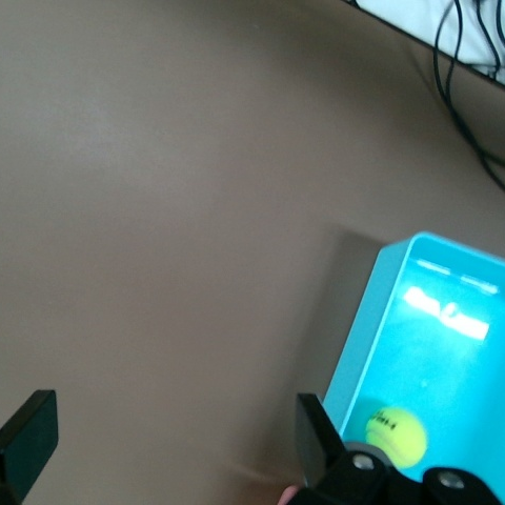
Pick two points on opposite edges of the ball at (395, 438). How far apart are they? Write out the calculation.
Real span ~ 5.6 cm
Edges: (384, 452), (414, 416)
Span in the image = sqrt((414 - 384)**2 + (452 - 416)**2) = 47 px
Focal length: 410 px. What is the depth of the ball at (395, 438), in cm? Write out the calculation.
Depth = focal length * real span / span in the image = 410 * 5.6 / 47 = 48.9 cm
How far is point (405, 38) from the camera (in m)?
0.52
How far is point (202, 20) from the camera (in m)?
0.53
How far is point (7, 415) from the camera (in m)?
0.52
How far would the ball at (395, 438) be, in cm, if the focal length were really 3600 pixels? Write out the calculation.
Depth = focal length * real span / span in the image = 3600 * 5.6 / 47 = 428.9 cm
